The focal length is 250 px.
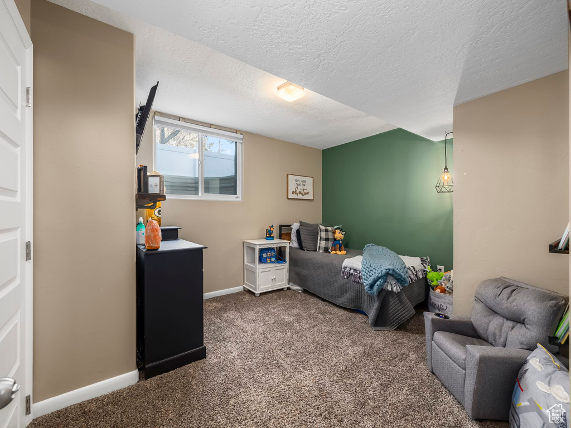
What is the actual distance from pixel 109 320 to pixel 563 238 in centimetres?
258

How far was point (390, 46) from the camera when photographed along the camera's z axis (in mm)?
1452

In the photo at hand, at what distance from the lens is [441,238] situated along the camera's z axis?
327cm

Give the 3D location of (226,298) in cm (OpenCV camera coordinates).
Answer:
(-81, 117, 341)

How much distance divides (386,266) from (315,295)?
1355 millimetres

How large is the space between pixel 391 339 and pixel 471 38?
2.37m

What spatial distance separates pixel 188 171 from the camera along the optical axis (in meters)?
3.41

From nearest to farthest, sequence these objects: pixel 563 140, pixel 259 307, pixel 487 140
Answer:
pixel 563 140 → pixel 487 140 → pixel 259 307

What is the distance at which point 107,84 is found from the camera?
163 centimetres

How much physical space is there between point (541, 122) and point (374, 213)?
2.44m

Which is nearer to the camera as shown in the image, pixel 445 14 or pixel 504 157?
pixel 445 14

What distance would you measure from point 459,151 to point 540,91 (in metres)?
0.57

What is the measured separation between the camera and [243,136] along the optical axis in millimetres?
3789

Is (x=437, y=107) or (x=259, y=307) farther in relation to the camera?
(x=259, y=307)

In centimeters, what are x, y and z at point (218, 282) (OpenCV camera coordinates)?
(-95, 98, 355)

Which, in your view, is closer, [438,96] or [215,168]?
[438,96]

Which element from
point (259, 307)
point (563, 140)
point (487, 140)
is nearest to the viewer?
point (563, 140)

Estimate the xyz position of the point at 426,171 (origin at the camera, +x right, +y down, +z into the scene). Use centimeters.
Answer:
(194, -58, 341)

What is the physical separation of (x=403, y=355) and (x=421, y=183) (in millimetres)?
2321

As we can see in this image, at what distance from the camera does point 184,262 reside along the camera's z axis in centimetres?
192

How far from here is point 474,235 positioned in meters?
2.00

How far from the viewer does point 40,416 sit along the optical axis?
1.43m

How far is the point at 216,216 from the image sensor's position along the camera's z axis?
357cm
